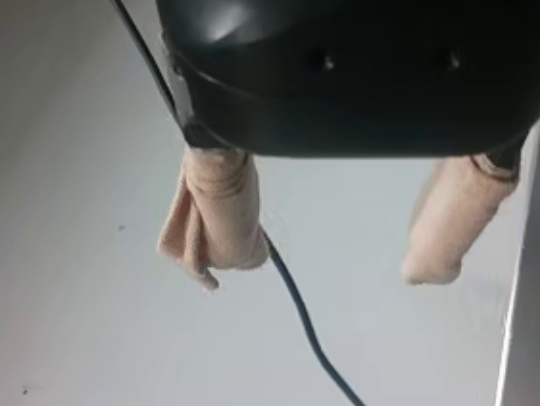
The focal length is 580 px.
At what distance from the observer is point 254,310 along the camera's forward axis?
1.169 meters

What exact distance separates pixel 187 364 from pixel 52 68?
1.210 metres

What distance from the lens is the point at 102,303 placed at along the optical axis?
1.276 m

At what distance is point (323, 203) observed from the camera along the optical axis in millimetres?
1223

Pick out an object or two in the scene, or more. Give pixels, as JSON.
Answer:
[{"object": "dark cord", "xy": [310, 333]}]

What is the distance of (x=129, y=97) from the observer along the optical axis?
1718 millimetres

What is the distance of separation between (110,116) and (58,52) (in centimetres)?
46.0

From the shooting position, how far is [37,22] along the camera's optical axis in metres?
2.149

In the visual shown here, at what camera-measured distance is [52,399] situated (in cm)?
116.7

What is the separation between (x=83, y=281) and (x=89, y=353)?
0.181 m

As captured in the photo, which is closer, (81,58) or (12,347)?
(12,347)

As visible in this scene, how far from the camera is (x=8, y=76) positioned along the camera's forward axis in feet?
6.451

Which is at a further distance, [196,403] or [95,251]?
[95,251]

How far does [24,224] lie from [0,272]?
5.44 inches

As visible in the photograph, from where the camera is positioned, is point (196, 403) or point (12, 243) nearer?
point (196, 403)

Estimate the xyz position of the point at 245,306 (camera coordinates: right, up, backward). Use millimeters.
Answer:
(-50, -209, -1179)

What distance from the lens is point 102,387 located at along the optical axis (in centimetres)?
115.3

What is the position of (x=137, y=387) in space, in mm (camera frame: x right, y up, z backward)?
(-253, -354, -1134)
